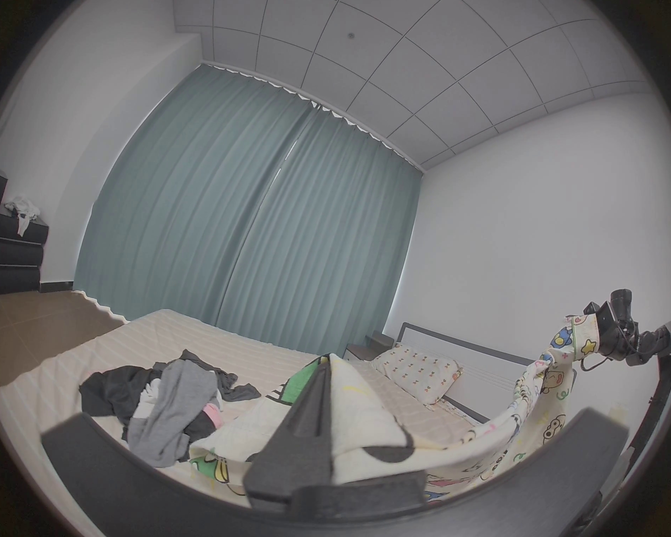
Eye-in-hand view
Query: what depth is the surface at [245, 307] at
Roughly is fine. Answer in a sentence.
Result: Seen from the camera, the surface at [245, 307] lies at a depth of 1.4 metres.
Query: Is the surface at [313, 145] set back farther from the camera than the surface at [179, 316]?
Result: yes
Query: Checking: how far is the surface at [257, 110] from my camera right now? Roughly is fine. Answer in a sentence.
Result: The range from the camera to the surface at [257, 110] is 1.4 metres.
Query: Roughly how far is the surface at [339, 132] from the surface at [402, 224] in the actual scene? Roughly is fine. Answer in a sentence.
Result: Going straight from the surface at [339, 132] to the surface at [402, 224] covers 1.3 metres.
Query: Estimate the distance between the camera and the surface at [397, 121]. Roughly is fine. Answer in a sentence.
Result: The camera is separated from the surface at [397, 121] by 1.7 metres.
